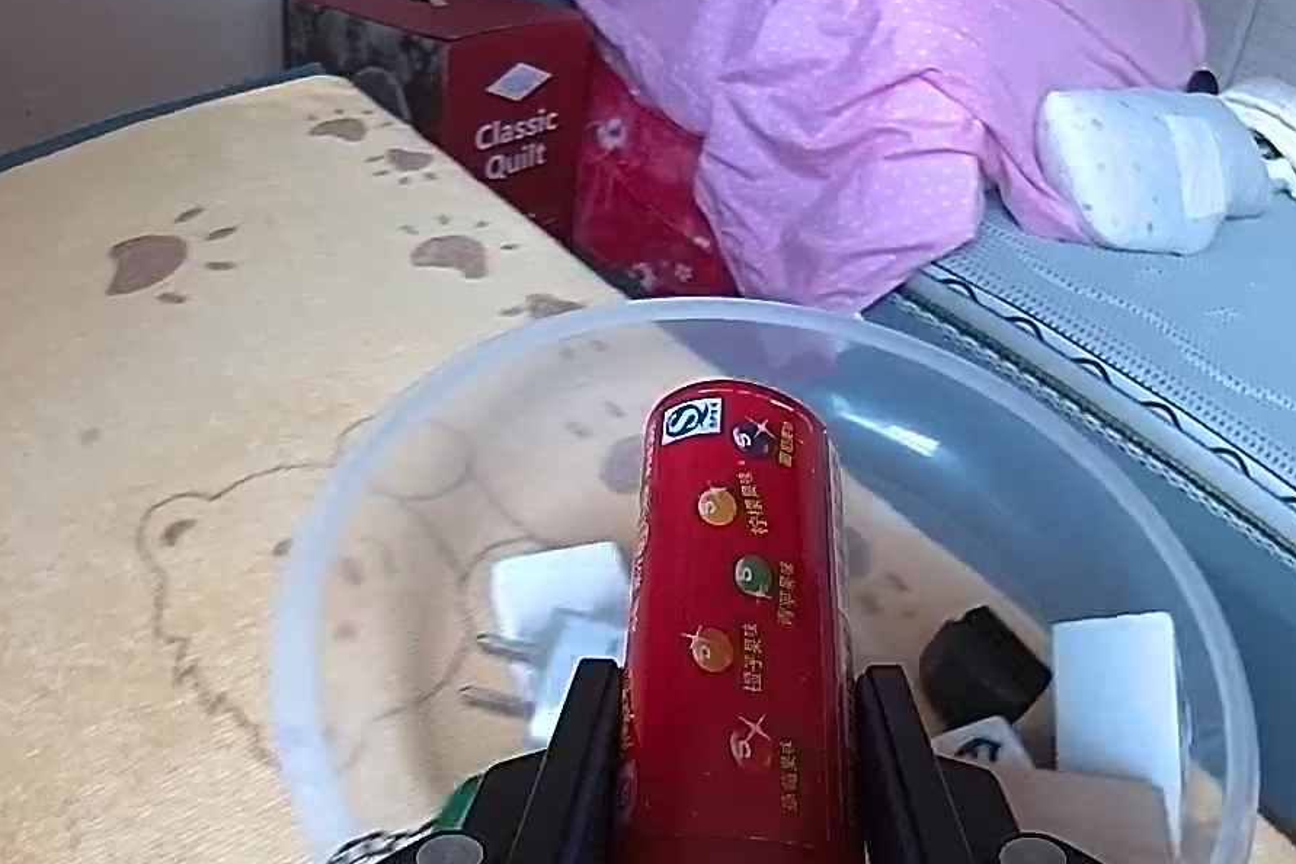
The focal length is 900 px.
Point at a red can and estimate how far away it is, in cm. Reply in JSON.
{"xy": [736, 850], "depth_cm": 9.2}
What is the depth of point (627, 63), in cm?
131.3
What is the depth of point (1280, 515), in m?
0.882
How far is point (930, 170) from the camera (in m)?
1.044
